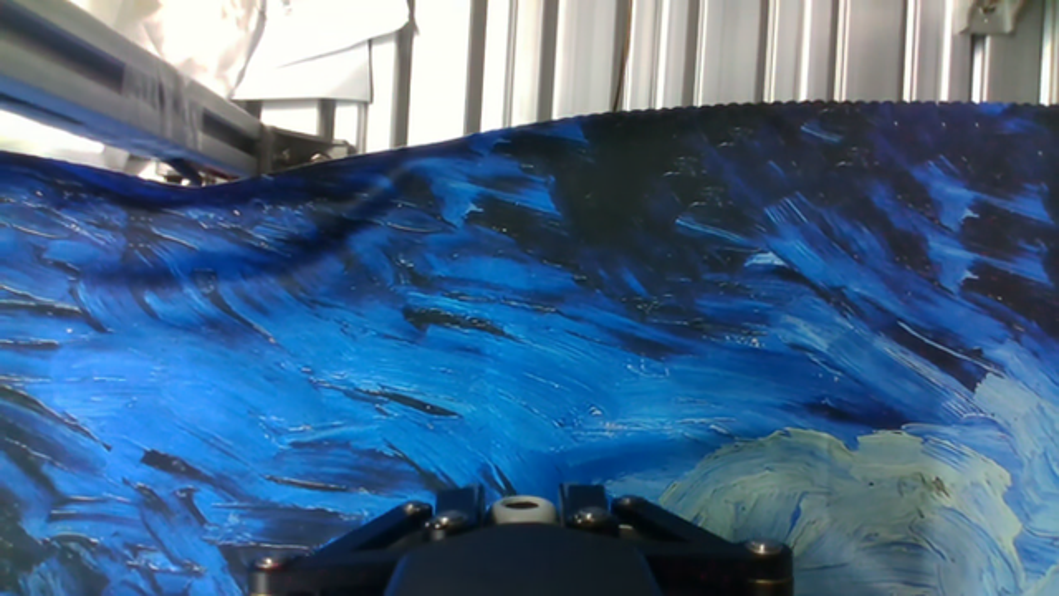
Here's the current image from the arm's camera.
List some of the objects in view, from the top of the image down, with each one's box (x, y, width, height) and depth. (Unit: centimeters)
aluminium profile rail: [0, 0, 273, 177]; 20.6 cm
white paper sheet: [233, 0, 176, 101]; 40.2 cm

